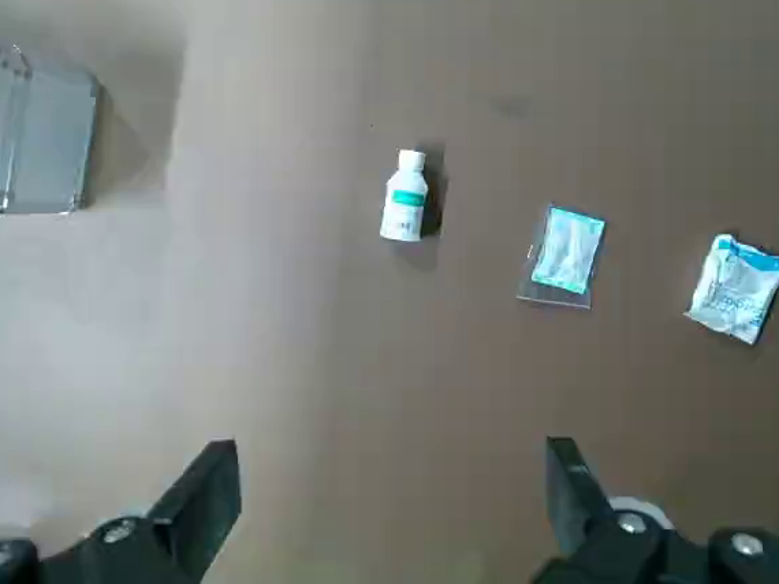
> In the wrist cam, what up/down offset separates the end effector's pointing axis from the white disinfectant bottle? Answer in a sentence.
In the tool frame, the up-or-down offset from the tool line to the white disinfectant bottle is 8.3 cm up.
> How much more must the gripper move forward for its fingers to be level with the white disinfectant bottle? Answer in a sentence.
Along where the gripper points, the separation between its tips and the white disinfectant bottle is 43.4 cm.
